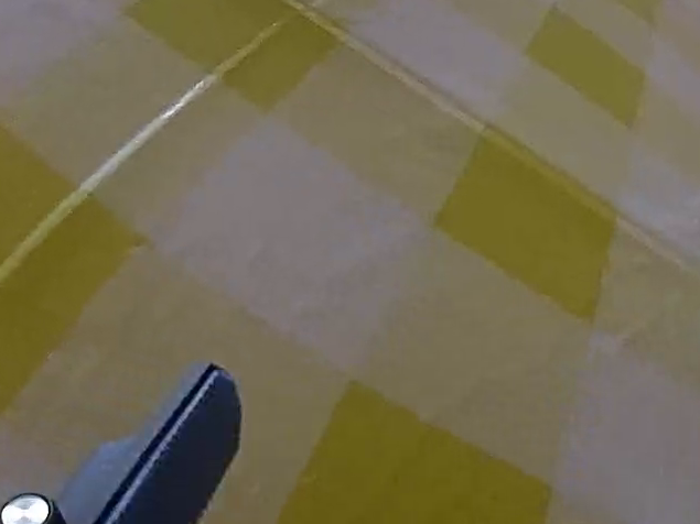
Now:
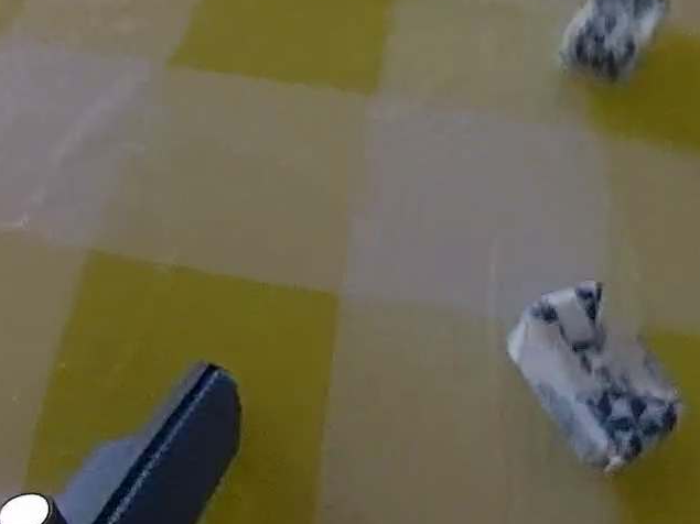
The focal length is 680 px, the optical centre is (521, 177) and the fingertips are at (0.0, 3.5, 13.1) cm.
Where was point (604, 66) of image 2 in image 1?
out of view
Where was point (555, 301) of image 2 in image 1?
out of view
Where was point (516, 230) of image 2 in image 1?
[676, 471]
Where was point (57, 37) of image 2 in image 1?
[330, 142]
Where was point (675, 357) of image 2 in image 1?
out of view
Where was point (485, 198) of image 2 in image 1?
[659, 440]
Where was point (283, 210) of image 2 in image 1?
[518, 402]
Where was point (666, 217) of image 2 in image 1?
out of view
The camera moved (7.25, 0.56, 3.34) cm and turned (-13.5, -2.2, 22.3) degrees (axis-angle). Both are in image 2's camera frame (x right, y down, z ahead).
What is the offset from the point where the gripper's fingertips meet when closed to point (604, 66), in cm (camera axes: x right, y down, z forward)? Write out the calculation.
In image 1: out of view, so can't triangulate
Estimated depth ≈ 18.9 cm
Right of the camera = (x − centre x) × depth ÷ focal length = (604 − 521) × 18.9 ÷ 680 = 2.3 cm
Down from the camera = (y − centre y) × depth ÷ focal length = (66 − 177) × 18.9 ÷ 680 = -3.1 cm
From the fingertips = (right, down, depth) − fingertips = (2.3, -3.1, 18.9) − (0.0, 3.5, 13.1) = (2.3, -6.6, 5.8) cm
If I closed now, would that point be between the fingertips? no
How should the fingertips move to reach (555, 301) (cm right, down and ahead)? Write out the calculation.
In image 1: out of view, so can't triangulate
Estimated depth ≈ 13.2 cm
Right of the camera = (x − centre x) × depth ÷ focal length = (555 − 521) × 13.2 ÷ 680 = 0.7 cm
Down from the camera = (y − centre y) × depth ÷ focal length = (301 − 177) × 13.2 ÷ 680 = 2.4 cm
From the fingertips = (right, down, depth) − fingertips = (0.7, 2.4, 13.2) − (0.0, 3.5, 13.1) = (0.7, -1.1, 0.1) cm
If I closed now, would that point be between the fingertips? yes
